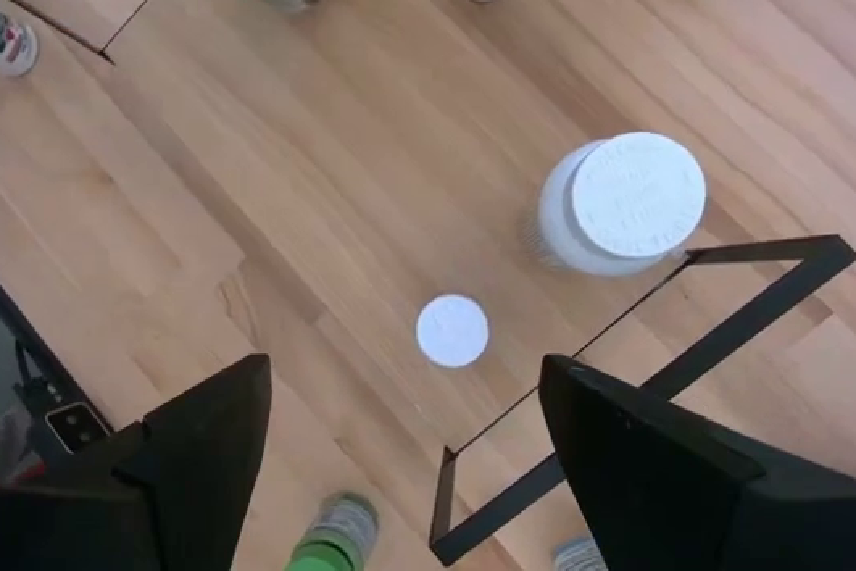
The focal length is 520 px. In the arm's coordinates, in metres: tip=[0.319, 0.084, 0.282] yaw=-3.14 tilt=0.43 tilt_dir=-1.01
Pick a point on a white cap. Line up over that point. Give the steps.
White cap: pixel (453, 321)
Where the gripper would land: (461, 323)
Gap right in the picture: about -0.004 m
Gap up in the picture: about 0.001 m
Picture right, in the arm's axes = (cos(yaw), sin(yaw)) = (cos(-3.14), sin(-3.14)) = (-1.000, -0.002)
Picture up, in the arm's axes = (-sin(yaw), cos(yaw)) = (0.002, -1.000)
Move = gap right * picture right + gap up * picture up = -0.004 * (-1.000, -0.002) + 0.001 * (0.002, -1.000) = (0.004, -0.001) m
Goal = tip + move = (0.319, 0.084) + (0.004, -0.001) = (0.323, 0.083) m
Distance to move = sqrt(0.004^2 + (-0.001)^2) = 0.004 m
Lined up before the move (within 0.02 m)? 0.004 < 0.02, so yes
